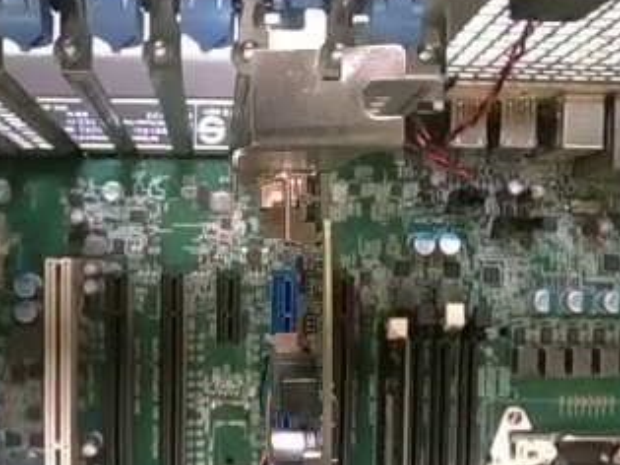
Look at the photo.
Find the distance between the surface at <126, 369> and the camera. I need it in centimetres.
Roughly 27.6 cm.
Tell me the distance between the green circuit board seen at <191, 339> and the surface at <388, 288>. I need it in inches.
About 3.0 in, straight-line.
